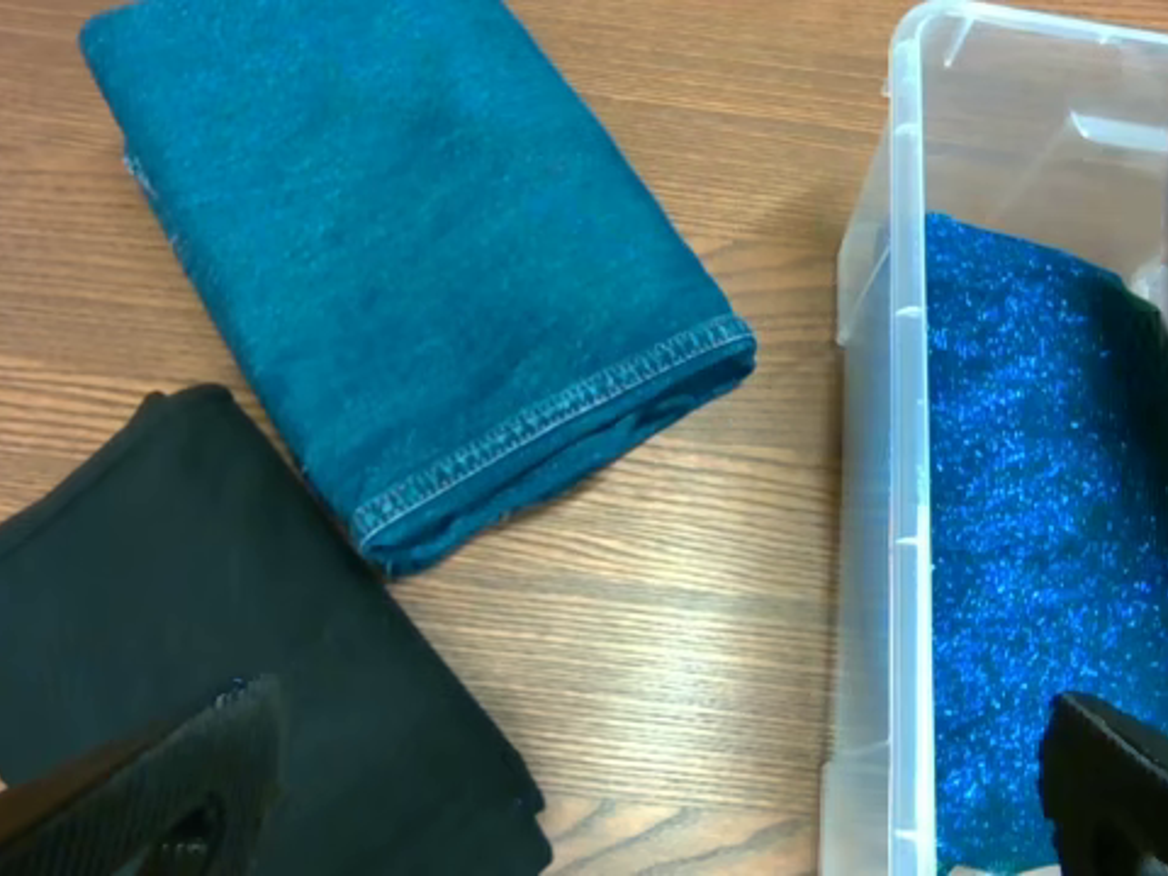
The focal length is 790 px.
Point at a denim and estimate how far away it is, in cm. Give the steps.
Location: (468, 305)
Opposite edges: (218, 320), (580, 105)
Size in the image = √((580 - 218)² + (320 - 105)²) = 421 px
Actual size ≈ 18.8 cm
Distance from the camera = focal length × actual size / size in the image = 790 × 18.8 / 421 = 35.3 cm
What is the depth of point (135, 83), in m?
0.339
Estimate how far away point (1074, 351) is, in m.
0.358
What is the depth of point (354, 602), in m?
0.306
